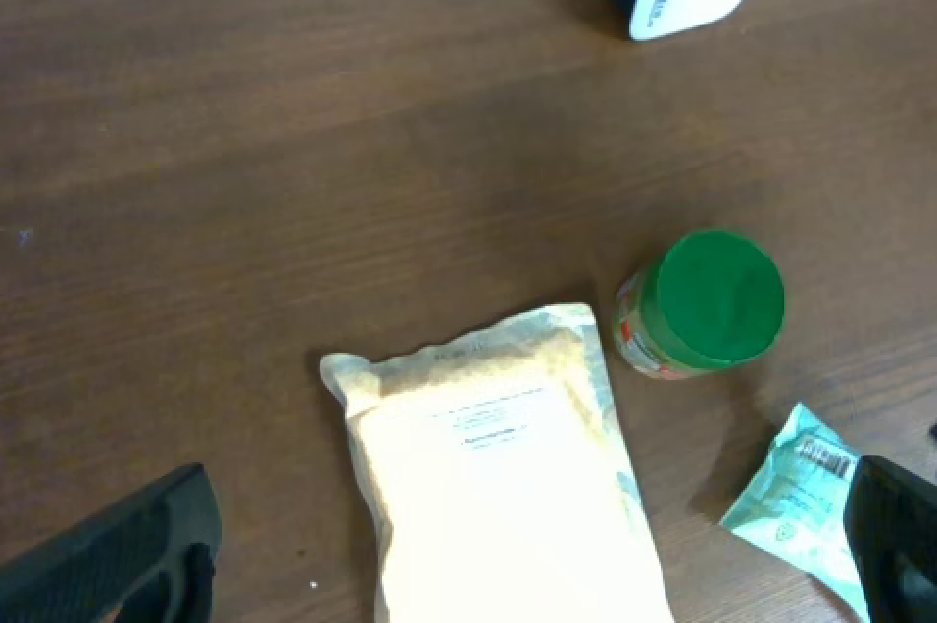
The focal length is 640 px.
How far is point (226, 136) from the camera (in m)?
0.37
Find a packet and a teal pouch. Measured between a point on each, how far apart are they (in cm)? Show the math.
Packet: at (489, 449), depth: about 32.5 cm
Teal pouch: at (785, 516), depth: about 32.6 cm
Difference across the image: about 15.6 cm
Depth difference = 32.6 - 32.5 = 0.1 cm
Distance = sqrt(difference across the image^2 + depth difference^2) = sqrt(15.6^2 + 0.1^2) = 15.6 cm
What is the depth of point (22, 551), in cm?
30.0
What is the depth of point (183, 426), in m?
0.33
